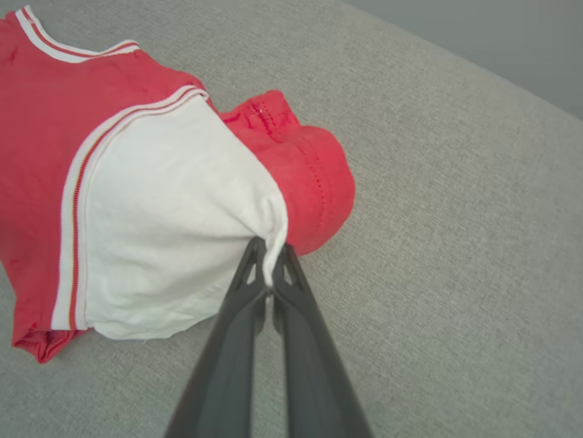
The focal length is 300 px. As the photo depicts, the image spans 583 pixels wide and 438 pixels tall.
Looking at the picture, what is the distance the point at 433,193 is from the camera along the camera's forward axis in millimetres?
231

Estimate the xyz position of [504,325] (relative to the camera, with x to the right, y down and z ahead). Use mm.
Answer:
(140, 70, 209)

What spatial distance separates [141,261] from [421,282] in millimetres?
176

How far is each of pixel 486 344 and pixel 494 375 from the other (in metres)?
0.02

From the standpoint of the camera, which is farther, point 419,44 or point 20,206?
point 419,44

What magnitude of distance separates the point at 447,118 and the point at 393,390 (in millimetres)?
211

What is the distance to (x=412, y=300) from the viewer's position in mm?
205

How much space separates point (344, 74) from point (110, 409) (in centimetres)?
30.0

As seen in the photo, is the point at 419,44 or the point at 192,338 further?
the point at 419,44

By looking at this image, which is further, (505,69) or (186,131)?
(505,69)

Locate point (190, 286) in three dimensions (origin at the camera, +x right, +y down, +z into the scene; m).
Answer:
(-0.045, 0.030, 0.129)

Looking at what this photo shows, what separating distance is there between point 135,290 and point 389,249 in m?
0.16

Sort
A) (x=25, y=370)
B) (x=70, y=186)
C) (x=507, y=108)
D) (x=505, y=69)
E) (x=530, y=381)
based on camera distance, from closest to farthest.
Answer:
(x=70, y=186) < (x=25, y=370) < (x=530, y=381) < (x=507, y=108) < (x=505, y=69)

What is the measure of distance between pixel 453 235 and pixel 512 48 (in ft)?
1.28

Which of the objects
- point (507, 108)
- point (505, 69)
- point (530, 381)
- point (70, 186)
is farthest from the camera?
point (505, 69)

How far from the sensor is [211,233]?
4.37 inches

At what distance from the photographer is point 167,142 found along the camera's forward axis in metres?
0.13

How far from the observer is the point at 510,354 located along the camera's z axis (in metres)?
0.20

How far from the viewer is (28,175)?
0.509ft

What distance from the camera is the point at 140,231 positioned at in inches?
4.79

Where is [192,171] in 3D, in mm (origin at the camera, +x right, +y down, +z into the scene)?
(-40, -19, 118)

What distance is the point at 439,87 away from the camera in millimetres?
272

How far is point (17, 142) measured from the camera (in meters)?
0.16
